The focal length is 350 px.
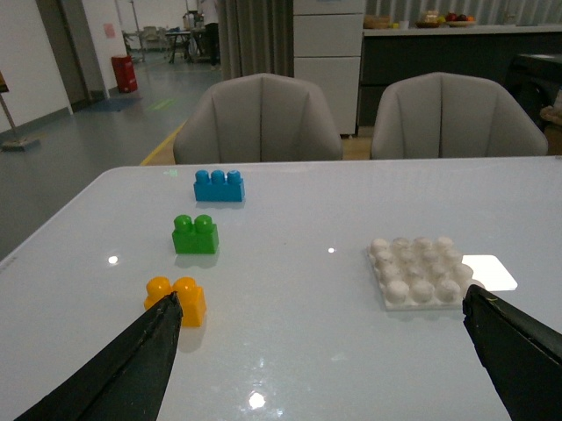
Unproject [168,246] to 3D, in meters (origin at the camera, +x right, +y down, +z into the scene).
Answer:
(-0.187, 0.053, 0.582)

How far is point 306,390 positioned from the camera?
1.167 feet

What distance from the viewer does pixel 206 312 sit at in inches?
17.80

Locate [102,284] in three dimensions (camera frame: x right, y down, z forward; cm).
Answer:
(-26.0, 10.1, 50.6)

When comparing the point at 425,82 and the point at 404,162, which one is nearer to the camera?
the point at 404,162

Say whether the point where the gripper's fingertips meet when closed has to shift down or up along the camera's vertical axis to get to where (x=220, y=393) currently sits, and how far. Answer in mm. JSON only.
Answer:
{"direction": "down", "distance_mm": 160}

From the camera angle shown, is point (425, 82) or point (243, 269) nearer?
point (243, 269)

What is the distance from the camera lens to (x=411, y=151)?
41.36 inches

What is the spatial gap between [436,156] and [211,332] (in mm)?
890

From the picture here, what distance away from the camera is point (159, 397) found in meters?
0.09

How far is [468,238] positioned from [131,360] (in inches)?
24.16

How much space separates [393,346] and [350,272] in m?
0.14

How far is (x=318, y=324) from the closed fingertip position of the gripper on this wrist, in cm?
35.0

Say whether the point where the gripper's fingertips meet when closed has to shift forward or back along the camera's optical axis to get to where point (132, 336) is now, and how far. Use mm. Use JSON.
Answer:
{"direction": "back", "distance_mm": 22}

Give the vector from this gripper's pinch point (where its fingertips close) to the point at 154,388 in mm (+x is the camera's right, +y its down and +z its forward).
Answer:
(-39, 20, -18)

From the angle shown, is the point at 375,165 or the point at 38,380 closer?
the point at 38,380

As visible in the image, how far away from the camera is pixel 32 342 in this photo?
16.53 inches

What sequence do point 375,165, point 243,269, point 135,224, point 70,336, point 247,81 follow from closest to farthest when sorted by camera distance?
point 70,336, point 243,269, point 135,224, point 375,165, point 247,81

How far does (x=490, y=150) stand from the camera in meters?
1.02

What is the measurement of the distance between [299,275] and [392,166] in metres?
0.48

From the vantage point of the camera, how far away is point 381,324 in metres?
0.43

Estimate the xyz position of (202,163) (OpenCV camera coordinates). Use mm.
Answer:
(-231, -152, 1032)

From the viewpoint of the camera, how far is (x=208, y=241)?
546mm

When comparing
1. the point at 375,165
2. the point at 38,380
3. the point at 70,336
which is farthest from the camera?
the point at 375,165

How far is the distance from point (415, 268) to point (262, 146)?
685mm

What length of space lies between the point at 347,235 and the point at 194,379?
13.35 inches

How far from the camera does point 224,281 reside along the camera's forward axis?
50.5 centimetres
